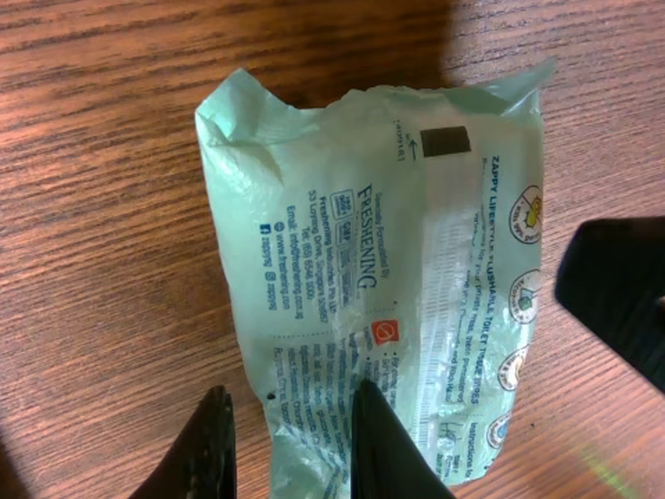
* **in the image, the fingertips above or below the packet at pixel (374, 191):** below
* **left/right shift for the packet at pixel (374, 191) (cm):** right 1.3
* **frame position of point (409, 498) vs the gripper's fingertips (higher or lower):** lower
